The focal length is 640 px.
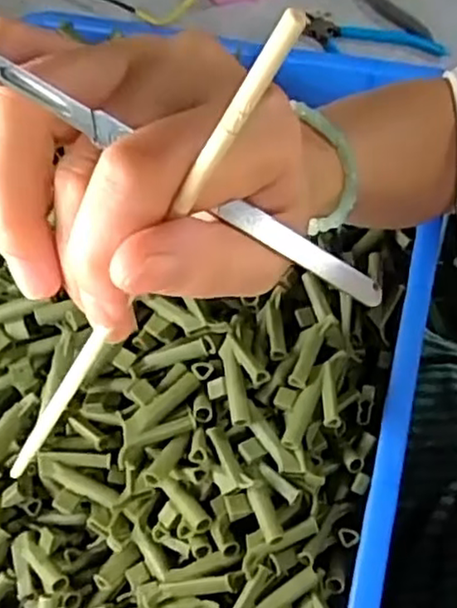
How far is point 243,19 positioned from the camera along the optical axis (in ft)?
2.412

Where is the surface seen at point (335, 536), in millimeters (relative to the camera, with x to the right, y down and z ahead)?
(63, 136, 358)

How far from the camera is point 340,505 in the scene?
1.204ft

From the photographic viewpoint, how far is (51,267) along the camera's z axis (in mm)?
193

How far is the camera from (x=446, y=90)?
1.225ft

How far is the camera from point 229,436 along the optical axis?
38.0 centimetres

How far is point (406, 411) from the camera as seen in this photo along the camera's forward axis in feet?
1.240

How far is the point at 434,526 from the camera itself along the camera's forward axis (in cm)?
52.5

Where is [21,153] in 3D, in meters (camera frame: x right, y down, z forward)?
(-0.048, -0.036, 0.177)

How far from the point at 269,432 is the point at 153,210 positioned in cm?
23.0

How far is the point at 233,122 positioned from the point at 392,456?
0.264 meters

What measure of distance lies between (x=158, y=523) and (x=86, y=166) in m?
0.256

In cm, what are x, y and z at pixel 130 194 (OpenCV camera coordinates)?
(-2.1, -2.5, 16.3)

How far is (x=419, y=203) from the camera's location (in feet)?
1.217

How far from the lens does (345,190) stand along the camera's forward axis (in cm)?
28.3
